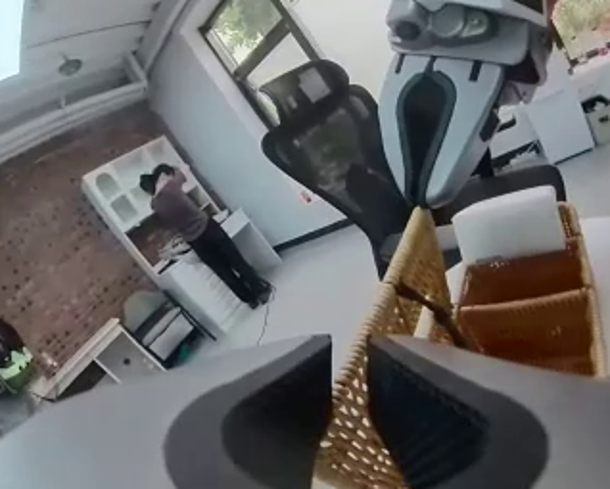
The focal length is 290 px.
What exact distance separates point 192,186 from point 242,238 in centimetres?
81.0

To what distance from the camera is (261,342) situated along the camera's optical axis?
84.94 inches

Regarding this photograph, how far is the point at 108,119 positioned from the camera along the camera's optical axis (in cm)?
284.8

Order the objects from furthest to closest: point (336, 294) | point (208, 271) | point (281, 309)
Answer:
point (208, 271) → point (281, 309) → point (336, 294)

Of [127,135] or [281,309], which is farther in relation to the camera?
[127,135]

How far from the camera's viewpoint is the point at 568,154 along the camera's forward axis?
128.0cm

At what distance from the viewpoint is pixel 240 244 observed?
337.8 cm

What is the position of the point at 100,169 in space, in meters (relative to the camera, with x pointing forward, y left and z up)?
(2.499, 2.007, 0.649)

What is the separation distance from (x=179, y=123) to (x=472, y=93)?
371.8 centimetres

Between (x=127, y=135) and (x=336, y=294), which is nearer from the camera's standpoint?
(x=336, y=294)

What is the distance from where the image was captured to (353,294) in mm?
1931

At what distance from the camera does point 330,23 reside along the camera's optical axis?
2014 mm

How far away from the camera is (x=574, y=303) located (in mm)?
183

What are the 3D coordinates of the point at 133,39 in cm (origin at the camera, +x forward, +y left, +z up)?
(241.6, 192.2, 207.9)

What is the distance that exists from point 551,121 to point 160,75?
149.01 inches

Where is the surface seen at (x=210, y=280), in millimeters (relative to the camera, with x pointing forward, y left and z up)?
(2710, 885, -351)

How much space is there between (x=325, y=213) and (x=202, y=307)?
1.510 m

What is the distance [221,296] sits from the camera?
2749 millimetres

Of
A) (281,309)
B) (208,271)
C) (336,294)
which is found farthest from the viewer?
(208,271)

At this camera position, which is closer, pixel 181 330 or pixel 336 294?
pixel 336 294

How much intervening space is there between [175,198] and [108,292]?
1192mm

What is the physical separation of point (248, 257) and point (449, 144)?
3379mm

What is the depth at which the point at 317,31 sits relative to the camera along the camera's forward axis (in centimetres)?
211.2
